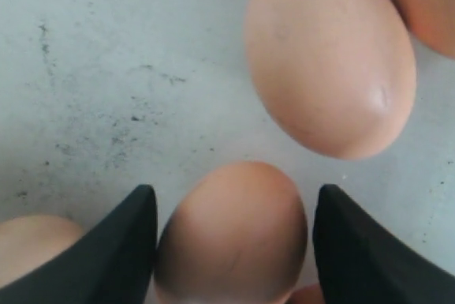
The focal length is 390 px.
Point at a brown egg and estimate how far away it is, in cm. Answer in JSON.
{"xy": [331, 56], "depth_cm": 9.4}
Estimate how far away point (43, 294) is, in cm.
6.4
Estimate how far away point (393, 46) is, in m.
0.094
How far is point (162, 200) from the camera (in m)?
0.149
